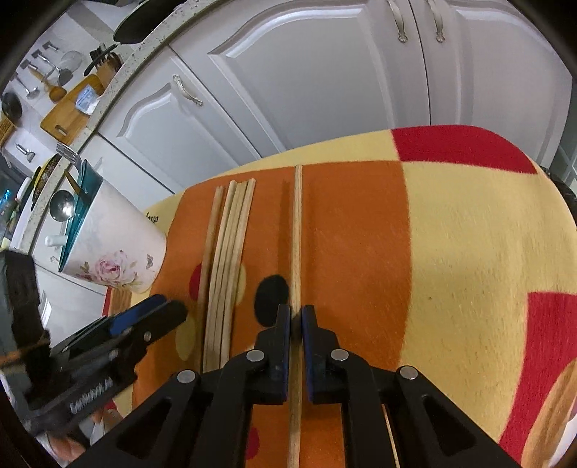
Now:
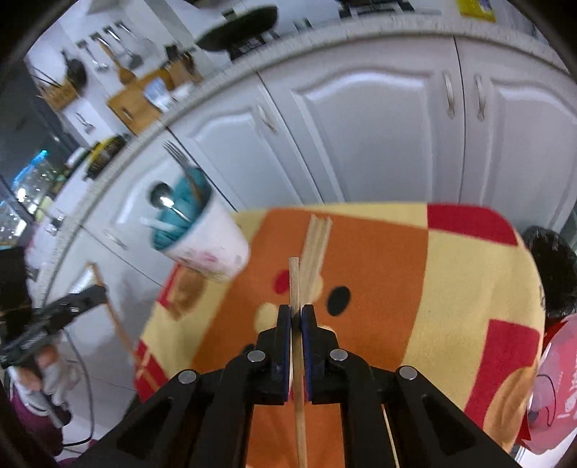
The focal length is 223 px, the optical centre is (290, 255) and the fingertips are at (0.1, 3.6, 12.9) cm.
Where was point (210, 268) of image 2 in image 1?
[116, 280]
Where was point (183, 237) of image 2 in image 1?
[70, 251]
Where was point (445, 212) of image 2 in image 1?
[419, 136]
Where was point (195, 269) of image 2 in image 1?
[105, 284]
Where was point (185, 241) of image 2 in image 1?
[74, 253]
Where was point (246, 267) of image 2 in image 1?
[162, 267]
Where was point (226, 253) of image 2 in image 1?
[127, 257]
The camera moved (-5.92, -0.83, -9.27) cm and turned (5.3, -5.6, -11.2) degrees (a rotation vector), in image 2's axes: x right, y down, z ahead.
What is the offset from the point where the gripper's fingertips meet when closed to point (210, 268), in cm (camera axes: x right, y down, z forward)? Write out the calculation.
Match in image 1: (116, 280)
Lens distortion: too large to triangulate
Depth by eye ~ 30.0 cm
Right of the camera ~ -11.3 cm
Down from the camera ~ 1.9 cm
From the fingertips = (right, down, depth) - fingertips = (-11.3, 1.9, 30.0) - (0.1, 3.6, 12.9) = (-11.4, -1.7, 17.1) cm
Would the fingertips close on that exact spot? no
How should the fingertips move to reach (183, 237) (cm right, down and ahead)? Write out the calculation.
Match in image 1: (70, 251)
Lens distortion: too large to triangulate
Depth by eye ~ 24.4 cm
Right of the camera ~ -12.9 cm
Down from the camera ~ -2.1 cm
From the fingertips = (right, down, depth) - fingertips = (-12.9, -2.1, 24.4) - (0.1, 3.6, 12.9) = (-13.0, -5.7, 11.5) cm
Would the fingertips close on that exact spot? no
